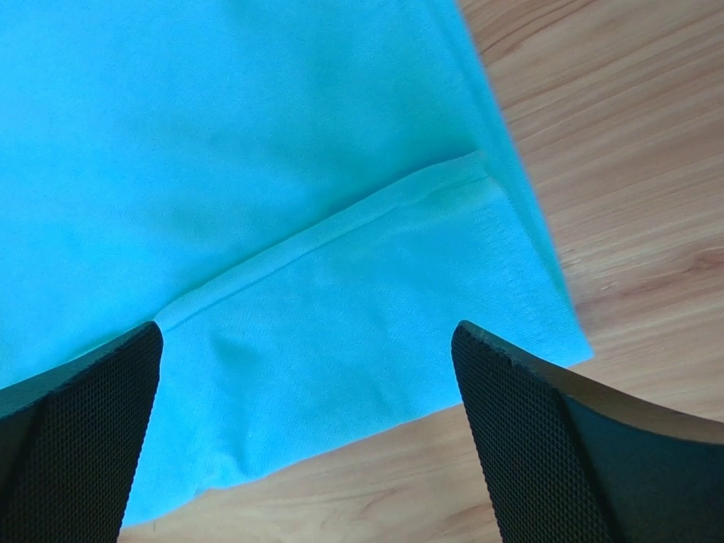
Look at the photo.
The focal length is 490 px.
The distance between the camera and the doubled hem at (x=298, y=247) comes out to 245 millimetres.
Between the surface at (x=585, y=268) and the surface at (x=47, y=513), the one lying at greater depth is the surface at (x=585, y=268).
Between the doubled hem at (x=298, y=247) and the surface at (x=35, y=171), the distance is 154 millimetres.
